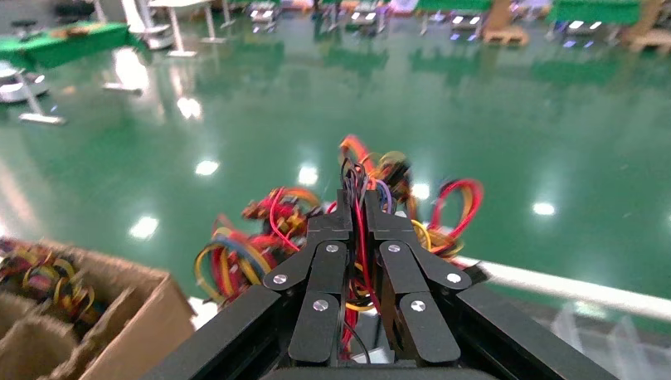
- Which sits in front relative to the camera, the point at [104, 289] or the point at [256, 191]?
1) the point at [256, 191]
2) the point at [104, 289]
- 2
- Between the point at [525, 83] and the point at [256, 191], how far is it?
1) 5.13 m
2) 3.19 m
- 2
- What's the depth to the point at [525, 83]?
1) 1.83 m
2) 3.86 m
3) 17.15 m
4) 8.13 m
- 2
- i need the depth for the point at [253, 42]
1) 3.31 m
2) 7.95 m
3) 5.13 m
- 3
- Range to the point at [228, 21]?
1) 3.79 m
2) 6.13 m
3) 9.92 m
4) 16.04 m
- 2
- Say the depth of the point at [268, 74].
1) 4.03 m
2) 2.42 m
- 1
